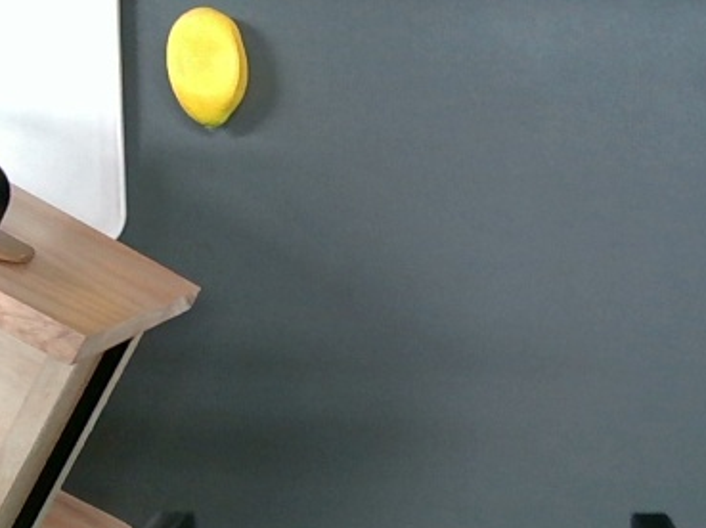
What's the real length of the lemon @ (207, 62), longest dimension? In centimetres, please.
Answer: 8.5
